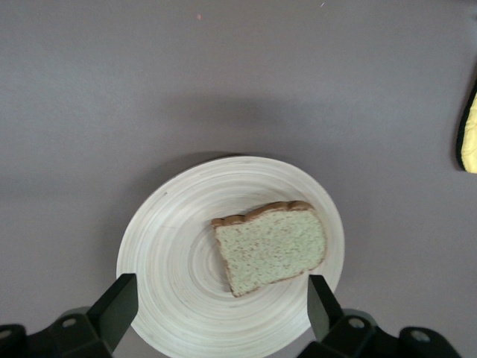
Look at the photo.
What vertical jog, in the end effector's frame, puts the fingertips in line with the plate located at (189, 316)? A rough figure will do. 6 inches down
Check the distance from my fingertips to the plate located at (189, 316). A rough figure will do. Roughly 11 inches
